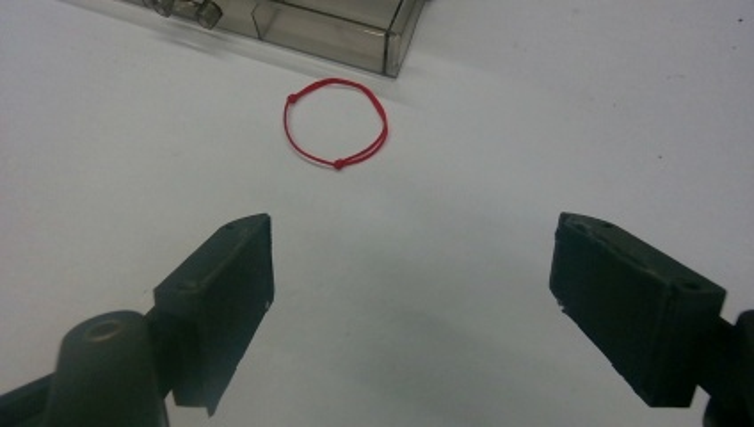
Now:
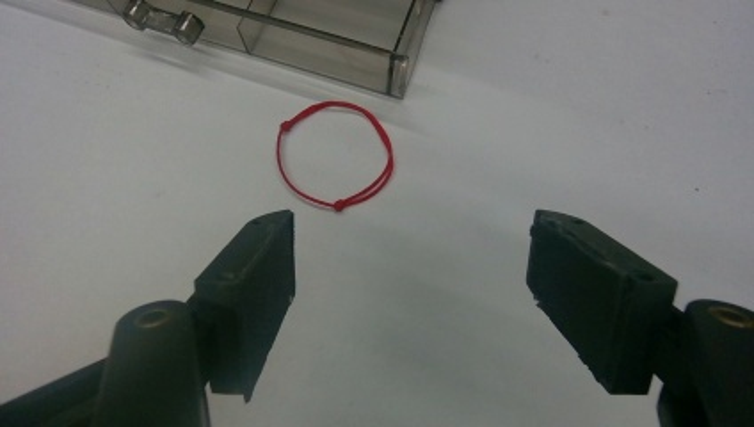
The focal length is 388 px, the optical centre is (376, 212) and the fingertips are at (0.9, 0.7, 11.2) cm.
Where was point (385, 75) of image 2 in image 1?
[381, 57]
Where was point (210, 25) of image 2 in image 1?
[227, 15]
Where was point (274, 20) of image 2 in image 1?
[284, 4]
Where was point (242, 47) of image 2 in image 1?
[255, 33]
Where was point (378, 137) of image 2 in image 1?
[375, 110]
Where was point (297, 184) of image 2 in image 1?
[302, 145]
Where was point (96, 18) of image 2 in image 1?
[127, 10]
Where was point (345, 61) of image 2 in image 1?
[346, 46]
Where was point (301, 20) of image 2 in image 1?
[306, 3]
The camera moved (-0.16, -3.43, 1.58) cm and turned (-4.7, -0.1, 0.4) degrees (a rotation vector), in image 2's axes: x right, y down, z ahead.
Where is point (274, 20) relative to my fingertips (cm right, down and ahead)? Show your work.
In image 1: (284, 4)
Lens distortion: small
With the camera's turn undone = (284, 4) rotated by (4.7, 0.1, -0.4) degrees = (279, -38)
Parallax in y = -38 - 20 = -58 px
Pixels from centre = -38 - 212 = -250 px
Depth = (focal length * move down - pixels from centre * move ahead) / parallax = (388 * (-3.43) - (-250) * 1.58) / (-58) = (-1330.84 - (-395)) / (-58) = -935.84 / (-58) = 16.1 cm
Right of the camera = (x - centre x) * depth / focal length = (274 - 376) * 16.1 / 388 = -4.2 cm
Down from the camera = (y - centre y) * depth / focal length = (20 - 212) * 16.1 / 388 = -8.0 cm
Offset = (right, down, depth) - fingertips = (-4.2, -8.0, 16.1) - (0.9, 0.7, 11.2) = (-5.1, -8.7, 4.9) cm
Between the fingers? no
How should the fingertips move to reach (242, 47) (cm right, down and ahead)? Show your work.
In image 1: (255, 33)
Lens distortion: small
With the camera's turn undone = (255, 33) rotated by (4.7, 0.1, -0.4) degrees = (249, -6)
Parallax in y = -6 - 47 = -53 px
Pixels from centre = -6 - 212 = -218 px
Depth = (focal length * move down - pixels from centre * move ahead) / parallax = (388 * (-3.43) - (-218) * 1.58) / (-53) = (-1330.84 - (-344.44)) / (-53) = -986.4 / (-53) = 18.6 cm
Right of the camera = (x - centre x) * depth / focal length = (242 - 376) * 18.6 / 388 = -6.4 cm
Down from the camera = (y - centre y) * depth / focal length = (47 - 212) * 18.6 / 388 = -7.9 cm
Offset = (right, down, depth) - fingertips = (-6.4, -7.9, 18.6) - (0.9, 0.7, 11.2) = (-7.3, -8.6, 7.4) cm
Between the fingers? no
